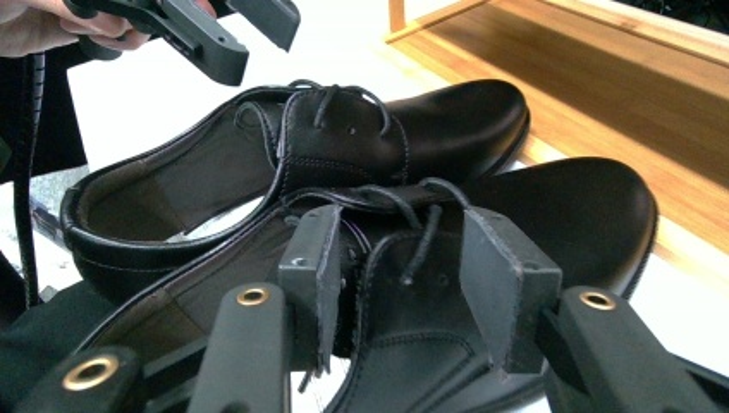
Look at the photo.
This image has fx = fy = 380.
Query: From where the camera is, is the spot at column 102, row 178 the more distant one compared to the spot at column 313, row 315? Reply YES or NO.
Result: YES
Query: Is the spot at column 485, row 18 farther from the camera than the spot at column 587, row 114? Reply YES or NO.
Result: YES
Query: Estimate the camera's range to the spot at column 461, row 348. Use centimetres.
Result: roughly 12.9 centimetres
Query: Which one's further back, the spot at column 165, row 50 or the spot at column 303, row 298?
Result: the spot at column 165, row 50
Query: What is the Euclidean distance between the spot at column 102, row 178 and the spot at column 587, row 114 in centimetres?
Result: roughly 32.9 centimetres
